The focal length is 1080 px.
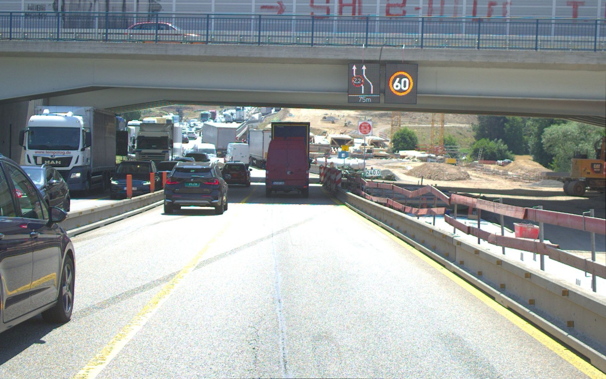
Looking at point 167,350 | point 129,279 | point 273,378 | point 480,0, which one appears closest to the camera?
point 273,378

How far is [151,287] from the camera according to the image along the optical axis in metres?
13.5

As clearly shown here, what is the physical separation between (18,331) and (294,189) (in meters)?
40.7

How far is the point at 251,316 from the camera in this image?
1110cm

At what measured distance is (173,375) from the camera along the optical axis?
26.1 feet

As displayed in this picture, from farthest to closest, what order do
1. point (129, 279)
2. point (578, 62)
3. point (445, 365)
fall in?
point (578, 62), point (129, 279), point (445, 365)

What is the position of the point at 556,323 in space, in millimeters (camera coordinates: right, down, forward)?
(2347, 1255, 9937)

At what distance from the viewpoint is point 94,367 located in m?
8.24

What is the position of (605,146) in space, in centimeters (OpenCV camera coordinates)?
(1994, -255, 7073)

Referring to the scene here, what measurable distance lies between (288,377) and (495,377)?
154 cm

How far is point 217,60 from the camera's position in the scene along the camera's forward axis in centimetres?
4771

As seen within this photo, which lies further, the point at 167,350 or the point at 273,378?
the point at 167,350

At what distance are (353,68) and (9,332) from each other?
39528mm

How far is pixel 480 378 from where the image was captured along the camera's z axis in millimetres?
7972

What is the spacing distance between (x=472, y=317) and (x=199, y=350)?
11.2 feet

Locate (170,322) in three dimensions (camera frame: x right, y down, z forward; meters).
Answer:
(-1.29, 1.34, 10.70)

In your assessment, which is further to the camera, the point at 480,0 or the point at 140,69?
the point at 480,0

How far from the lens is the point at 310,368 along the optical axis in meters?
8.36

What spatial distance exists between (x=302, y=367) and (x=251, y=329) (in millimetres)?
1954

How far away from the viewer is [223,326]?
34.1 ft

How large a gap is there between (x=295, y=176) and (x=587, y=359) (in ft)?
128

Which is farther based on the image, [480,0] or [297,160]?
[480,0]

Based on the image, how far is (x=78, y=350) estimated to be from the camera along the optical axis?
355 inches
